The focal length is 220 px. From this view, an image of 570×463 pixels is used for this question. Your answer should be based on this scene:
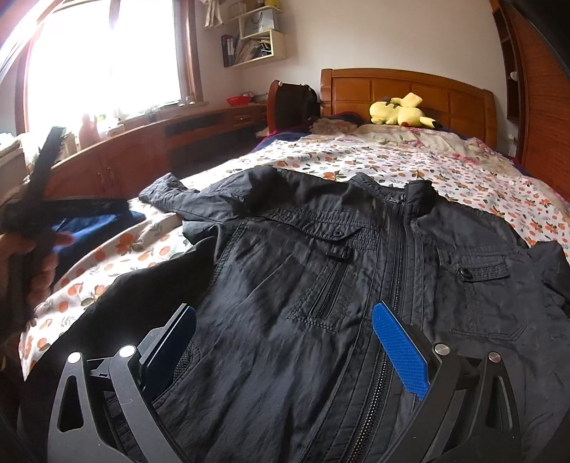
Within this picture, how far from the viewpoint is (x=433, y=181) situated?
467 millimetres

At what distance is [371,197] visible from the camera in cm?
33.6

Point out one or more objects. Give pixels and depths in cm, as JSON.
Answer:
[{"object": "wooden headboard", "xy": [387, 83], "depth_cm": 121.2}, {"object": "black zip jacket", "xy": [321, 285], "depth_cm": 20.3}, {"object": "yellow plush toy", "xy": [399, 110], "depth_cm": 114.5}]

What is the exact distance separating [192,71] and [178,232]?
1.813 m

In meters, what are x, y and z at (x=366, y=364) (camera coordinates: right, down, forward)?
(0.056, 0.086, 0.129)

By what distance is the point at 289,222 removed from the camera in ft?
0.967

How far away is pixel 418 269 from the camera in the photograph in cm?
20.4

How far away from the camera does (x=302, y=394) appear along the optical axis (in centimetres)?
11.6

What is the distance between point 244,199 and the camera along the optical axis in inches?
12.24

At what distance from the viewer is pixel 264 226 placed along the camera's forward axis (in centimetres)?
28.2

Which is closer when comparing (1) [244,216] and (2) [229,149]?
(1) [244,216]

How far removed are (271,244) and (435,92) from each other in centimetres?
178.0

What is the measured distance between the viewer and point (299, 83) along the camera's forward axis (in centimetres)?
160.6

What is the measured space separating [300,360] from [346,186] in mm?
285

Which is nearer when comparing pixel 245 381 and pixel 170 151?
pixel 245 381

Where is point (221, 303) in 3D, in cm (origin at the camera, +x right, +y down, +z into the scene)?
(-6.0, 5.8, 19.3)

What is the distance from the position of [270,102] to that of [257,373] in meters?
1.235

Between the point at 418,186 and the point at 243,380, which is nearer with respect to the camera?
the point at 243,380
